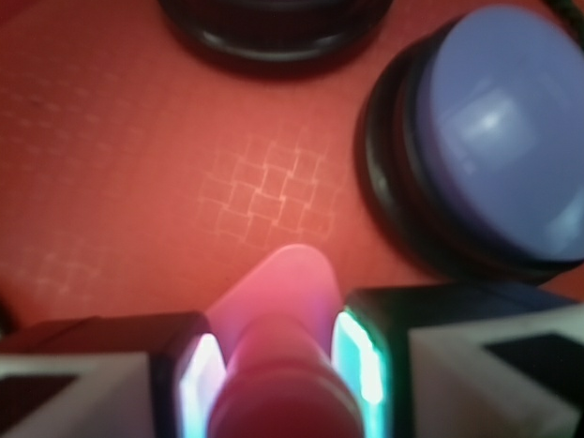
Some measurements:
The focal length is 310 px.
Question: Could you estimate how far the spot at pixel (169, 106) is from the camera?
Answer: ~10.2cm

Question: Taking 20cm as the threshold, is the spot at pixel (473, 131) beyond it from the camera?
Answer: No

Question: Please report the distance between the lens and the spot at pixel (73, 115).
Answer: ~9.9cm

